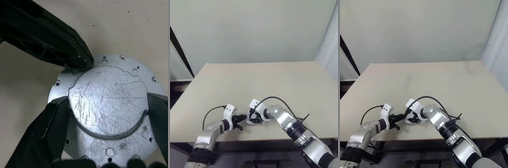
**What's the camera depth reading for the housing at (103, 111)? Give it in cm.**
Roughly 9 cm.

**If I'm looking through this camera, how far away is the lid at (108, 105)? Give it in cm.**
Roughly 10 cm.

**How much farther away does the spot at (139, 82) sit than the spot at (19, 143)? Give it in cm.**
Roughly 4 cm.

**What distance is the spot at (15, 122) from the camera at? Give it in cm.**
Roughly 13 cm.

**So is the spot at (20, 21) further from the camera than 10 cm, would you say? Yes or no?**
No.

